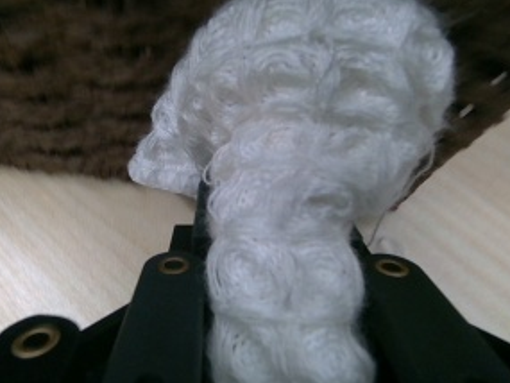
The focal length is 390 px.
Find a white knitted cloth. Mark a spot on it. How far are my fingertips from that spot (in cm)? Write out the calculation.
Where the fingertips would meet: at (252, 198), depth ≈ 11.2 cm
White knitted cloth: at (301, 104), depth ≈ 6.4 cm
Forward = object depth - fingertip depth = 6.4 - 11.2 = -4.8 cm
Right of the fingertips ≈ 0.4 cm
Down from the fingertips ≈ -1.8 cm
Total distance = √(forward² + right² + down²) = √((-4.8)² + 0.4² + (-1.8)²) = 5.1 cm
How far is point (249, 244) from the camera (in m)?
0.067
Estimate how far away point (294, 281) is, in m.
0.064
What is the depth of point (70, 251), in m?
0.123
